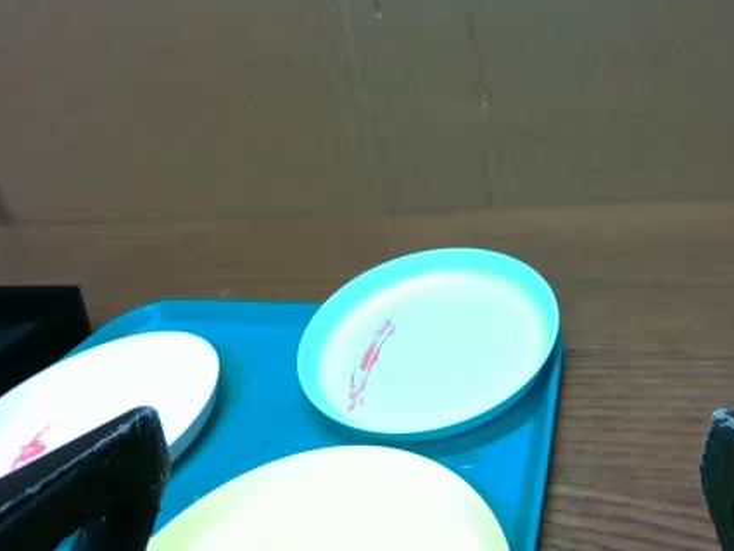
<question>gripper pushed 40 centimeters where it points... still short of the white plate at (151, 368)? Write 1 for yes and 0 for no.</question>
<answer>0</answer>
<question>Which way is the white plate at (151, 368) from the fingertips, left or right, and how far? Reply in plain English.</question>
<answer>Probably 22.4 centimeters to the left.</answer>
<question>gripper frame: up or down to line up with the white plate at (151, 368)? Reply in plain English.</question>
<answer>Go down.</answer>
